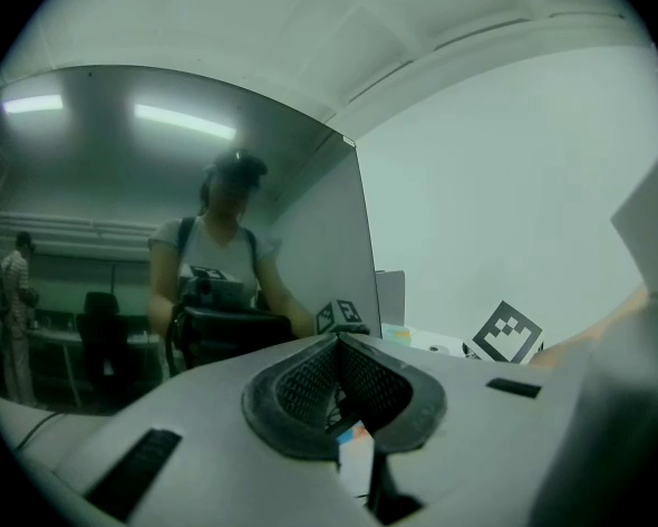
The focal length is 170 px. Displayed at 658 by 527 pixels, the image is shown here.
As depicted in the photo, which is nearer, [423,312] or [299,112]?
[299,112]

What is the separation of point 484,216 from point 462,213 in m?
0.159

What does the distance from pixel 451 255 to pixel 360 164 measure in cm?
139.6

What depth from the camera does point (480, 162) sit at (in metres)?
0.809

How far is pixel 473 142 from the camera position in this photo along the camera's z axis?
0.812m

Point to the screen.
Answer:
[175, 228]

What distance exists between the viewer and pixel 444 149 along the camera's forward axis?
1000mm

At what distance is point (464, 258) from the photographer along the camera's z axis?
3.218 ft

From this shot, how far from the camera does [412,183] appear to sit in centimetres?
127.2

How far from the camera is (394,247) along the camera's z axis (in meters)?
1.455

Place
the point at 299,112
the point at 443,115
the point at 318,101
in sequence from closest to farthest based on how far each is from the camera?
the point at 299,112
the point at 443,115
the point at 318,101

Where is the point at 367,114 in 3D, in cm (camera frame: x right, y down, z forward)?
(54.3, -213.5, 186.2)

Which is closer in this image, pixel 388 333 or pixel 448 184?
pixel 388 333

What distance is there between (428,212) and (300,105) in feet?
9.477

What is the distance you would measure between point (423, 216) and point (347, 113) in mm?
2340

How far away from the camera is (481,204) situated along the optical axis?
857 mm

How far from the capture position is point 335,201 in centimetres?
18.1

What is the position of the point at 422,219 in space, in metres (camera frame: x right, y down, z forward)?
(0.758, -0.353, 1.228)
